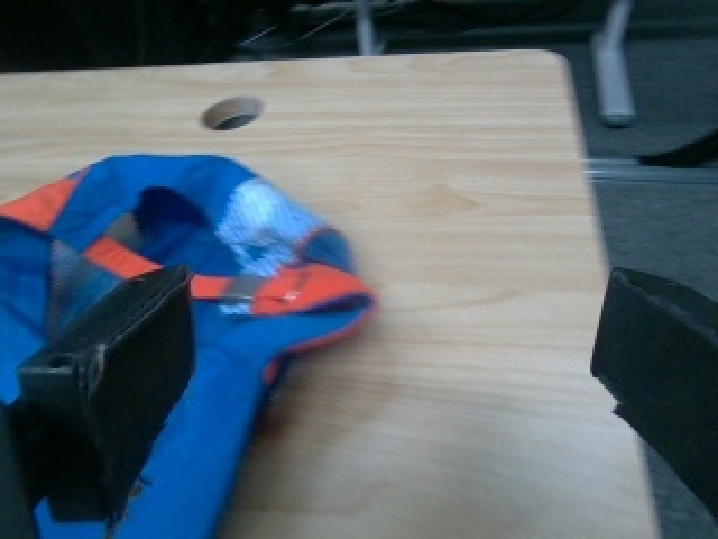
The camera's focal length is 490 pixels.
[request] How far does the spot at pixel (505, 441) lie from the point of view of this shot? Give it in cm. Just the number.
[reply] 18.7
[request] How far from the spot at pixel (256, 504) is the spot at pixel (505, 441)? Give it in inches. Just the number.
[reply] 3.8
